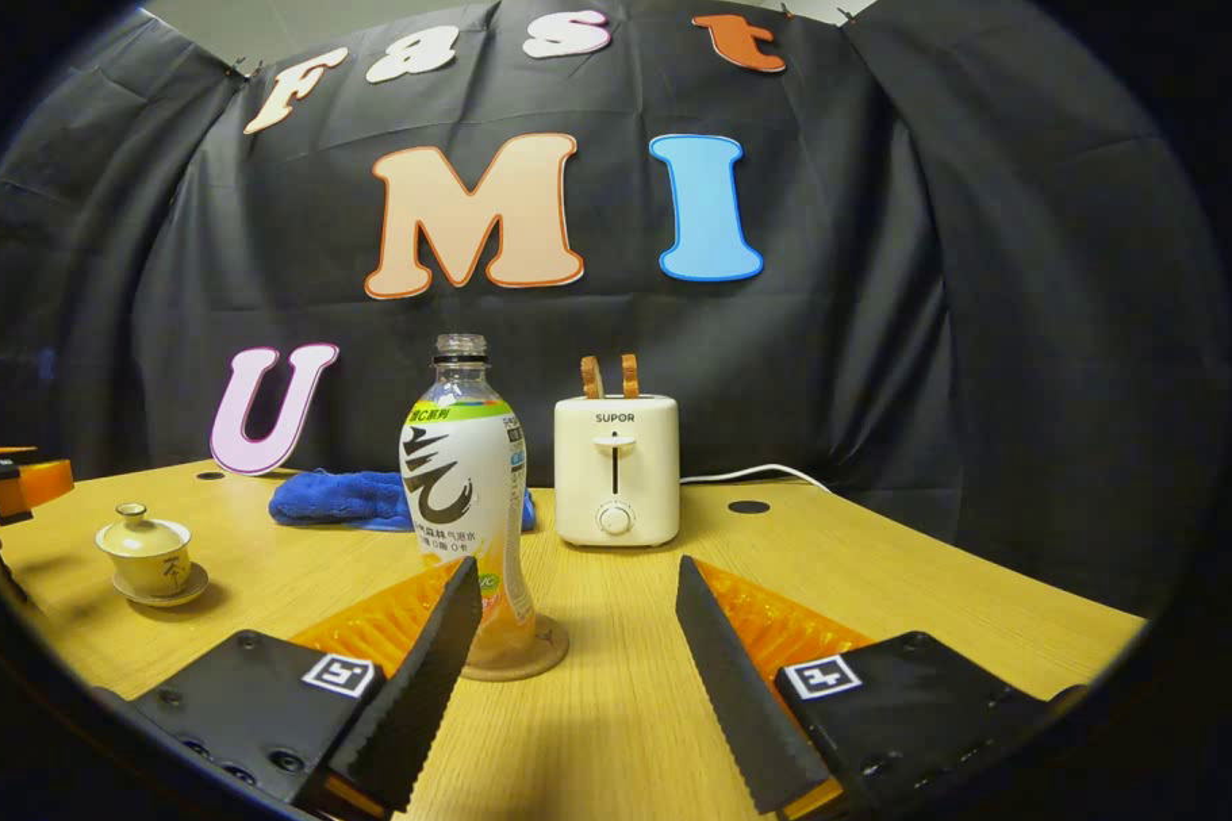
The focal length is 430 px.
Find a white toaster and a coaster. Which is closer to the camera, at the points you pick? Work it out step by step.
White toaster: pixel (617, 433), depth ~ 39.7 cm
Coaster: pixel (544, 653), depth ~ 21.0 cm
Compare the depths: 21.0 < 39.7
Closer: coaster
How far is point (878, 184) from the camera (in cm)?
57.2
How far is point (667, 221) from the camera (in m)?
0.65
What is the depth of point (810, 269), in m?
0.60
